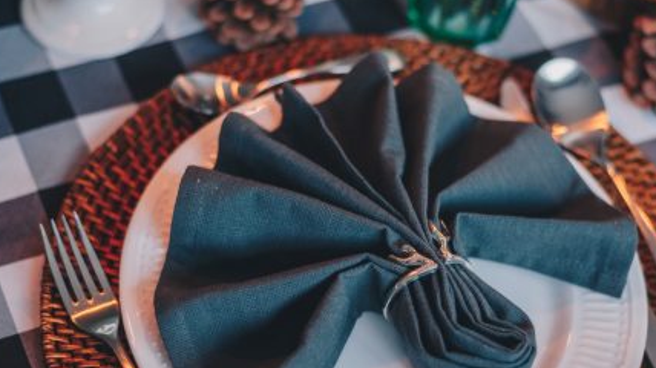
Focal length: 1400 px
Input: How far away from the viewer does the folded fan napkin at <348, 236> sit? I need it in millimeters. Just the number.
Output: 699
